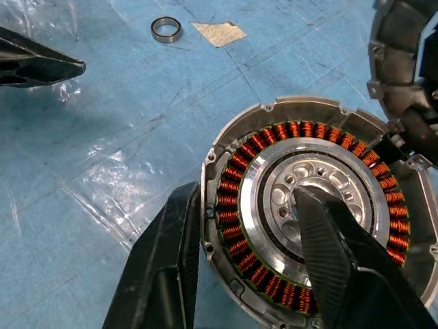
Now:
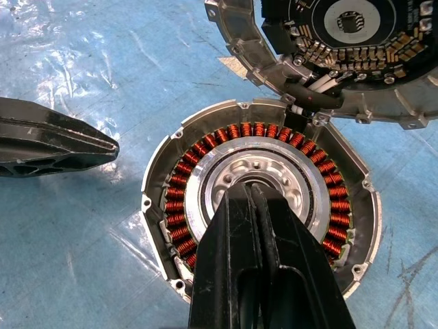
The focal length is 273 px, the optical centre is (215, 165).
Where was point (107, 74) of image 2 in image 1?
[72, 26]
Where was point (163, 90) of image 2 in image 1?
[131, 49]
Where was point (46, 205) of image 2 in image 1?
out of view
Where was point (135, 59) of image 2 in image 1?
[105, 15]
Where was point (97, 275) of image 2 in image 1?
[44, 228]
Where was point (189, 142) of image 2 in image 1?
moved
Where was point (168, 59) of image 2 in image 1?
[139, 18]
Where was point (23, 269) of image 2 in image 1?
out of view
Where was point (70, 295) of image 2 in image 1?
[12, 246]
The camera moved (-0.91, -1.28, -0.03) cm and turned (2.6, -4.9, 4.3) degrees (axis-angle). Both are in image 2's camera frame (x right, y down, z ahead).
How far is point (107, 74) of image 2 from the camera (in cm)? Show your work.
Match in image 1: (72, 26)
Lens distortion: small
Without the rotation = (72, 26) rotated by (-2.6, 4.9, -4.3) degrees = (94, 56)
Disparity in y = 56 - 74 = -18 px
Pixels from centre = 56 - 165 = -109 px
Depth = (focal length * move down - pixels from centre * move ahead) / disparity = (273 * (-1.28) - (-109) * (-0.03)) / (-18) = (-349.44 - 3.27) / (-18) = -352.71 / (-18) = 19.6 cm
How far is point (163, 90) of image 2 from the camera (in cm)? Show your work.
Match in image 1: (131, 49)
Lens distortion: small
Without the rotation = (131, 49) rotated by (-2.6, 4.9, -4.3) degrees = (150, 71)
Disparity in y = 71 - 90 = -19 px
Pixels from centre = 71 - 165 = -94 px
Depth = (focal length * move down - pixels from centre * move ahead) / disparity = (273 * (-1.28) - (-94) * (-0.03)) / (-19) = (-349.44 - 2.82) / (-19) = -352.26 / (-19) = 18.5 cm
